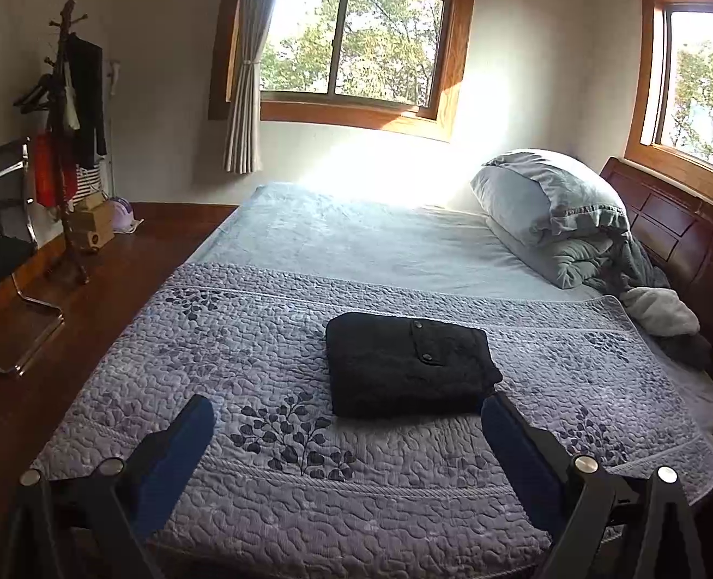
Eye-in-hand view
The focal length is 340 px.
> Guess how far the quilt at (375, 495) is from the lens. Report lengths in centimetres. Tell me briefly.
Somewhere near 42.3 centimeters.
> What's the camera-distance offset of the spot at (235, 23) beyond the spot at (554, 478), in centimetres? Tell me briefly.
My estimate is 154.1 centimeters.
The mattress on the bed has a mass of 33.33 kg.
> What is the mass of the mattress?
33.33 kg
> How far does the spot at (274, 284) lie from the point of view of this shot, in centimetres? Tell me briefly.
Its depth is about 89.5 centimeters.
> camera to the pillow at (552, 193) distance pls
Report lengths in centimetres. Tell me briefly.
The camera is 113.9 centimeters from the pillow at (552, 193).
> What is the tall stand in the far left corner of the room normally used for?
Hanging coats and clothes
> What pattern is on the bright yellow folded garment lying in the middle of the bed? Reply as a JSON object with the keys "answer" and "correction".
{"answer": null, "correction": "The folded garment in the middle of the bed is black, not bright yellow, and it looks plain."}
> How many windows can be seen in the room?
Two windows can be seen.
